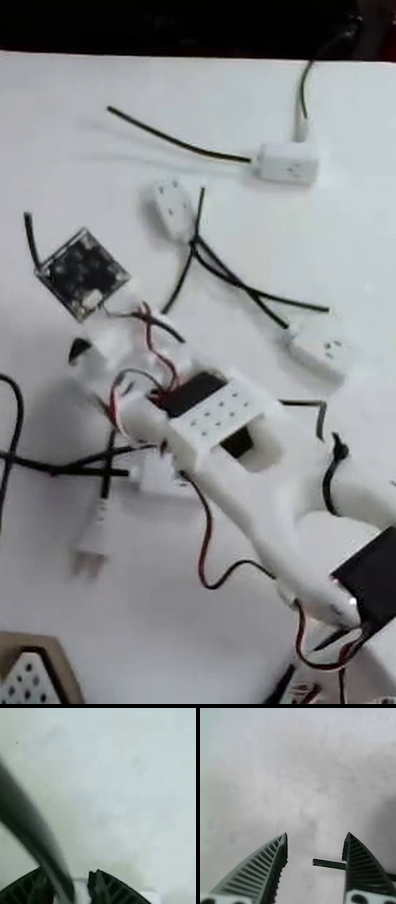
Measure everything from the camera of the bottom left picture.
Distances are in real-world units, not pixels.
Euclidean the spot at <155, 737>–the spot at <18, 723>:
66 mm.
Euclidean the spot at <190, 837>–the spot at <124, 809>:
32 mm.
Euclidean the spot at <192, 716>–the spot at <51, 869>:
132 mm.
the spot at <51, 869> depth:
103 mm.
